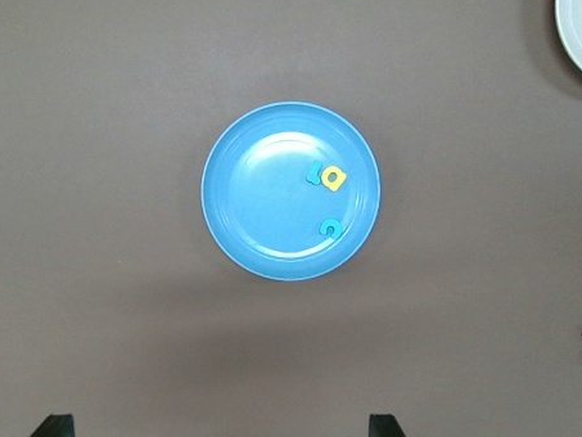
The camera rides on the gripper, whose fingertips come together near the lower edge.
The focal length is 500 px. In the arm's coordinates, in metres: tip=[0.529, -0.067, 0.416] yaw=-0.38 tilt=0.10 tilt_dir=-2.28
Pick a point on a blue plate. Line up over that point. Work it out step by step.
Blue plate: pixel (292, 172)
Where the gripper would land: (257, 225)
Gap right in the picture ≈ 0.041 m
Gap up in the picture ≈ 0.058 m
Picture right, in the arm's axes = (cos(yaw), sin(yaw)) = (cos(-0.38), sin(-0.38)) = (0.929, -0.371)
Picture up, in the arm's axes = (-sin(yaw), cos(yaw)) = (0.371, 0.929)
Move = gap right × picture right + gap up × picture up = 0.041 × (0.929, -0.371) + 0.058 × (0.371, 0.929) = (0.060, 0.039) m
New position = tip + move = (0.529, -0.067) + (0.060, 0.039) = (0.589, -0.028) m
Length of the move = √(0.060² + 0.039²) = 0.072 m
Lined up to begin with (within 0.02 m)? 0.072 ≥ 0.02, so no
